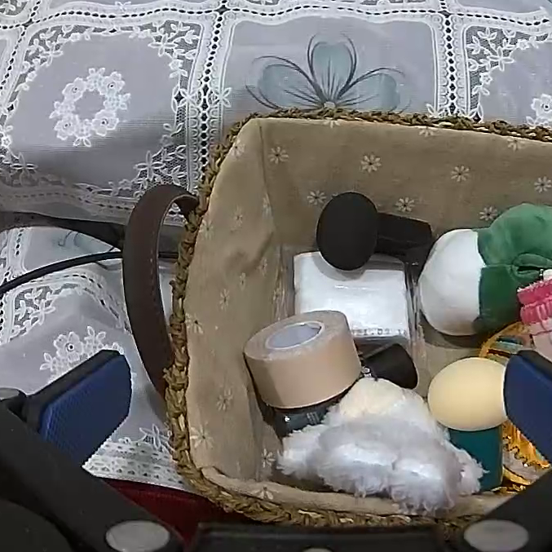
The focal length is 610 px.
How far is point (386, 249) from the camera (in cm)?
30.3
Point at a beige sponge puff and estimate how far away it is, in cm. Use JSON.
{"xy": [465, 390], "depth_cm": 24.7}
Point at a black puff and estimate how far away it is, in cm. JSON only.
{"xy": [351, 231], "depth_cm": 29.6}
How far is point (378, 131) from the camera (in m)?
0.288
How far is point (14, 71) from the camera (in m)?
0.309
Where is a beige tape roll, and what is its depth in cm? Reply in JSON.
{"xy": [302, 358], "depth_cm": 24.9}
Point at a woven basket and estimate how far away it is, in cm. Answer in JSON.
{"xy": [224, 207], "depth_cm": 26.1}
